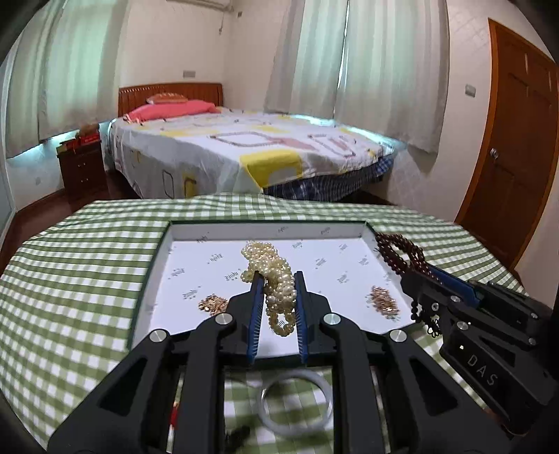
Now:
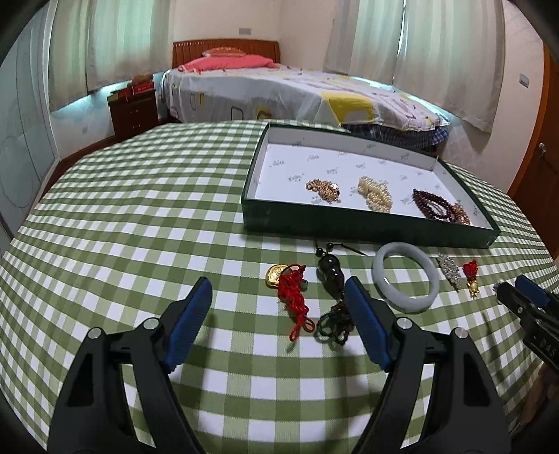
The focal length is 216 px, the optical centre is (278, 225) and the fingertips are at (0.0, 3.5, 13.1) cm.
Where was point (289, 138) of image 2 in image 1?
[193, 233]
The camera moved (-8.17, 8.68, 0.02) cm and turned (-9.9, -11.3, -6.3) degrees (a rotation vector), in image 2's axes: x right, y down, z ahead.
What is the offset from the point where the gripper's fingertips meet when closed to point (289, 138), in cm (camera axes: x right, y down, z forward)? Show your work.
Same point in image 1: (193, 233)
Lens distortion: too large to triangulate
Estimated depth ≈ 32.6 cm
Right of the camera ≈ 1.7 cm
Down from the camera ≈ -14.0 cm
From the fingertips = (right, down, depth) − fingertips = (1.7, -14.0, 32.6) − (0.0, 3.5, 13.1) = (1.7, -17.5, 19.5) cm
Would closing now pinch that exact spot? no
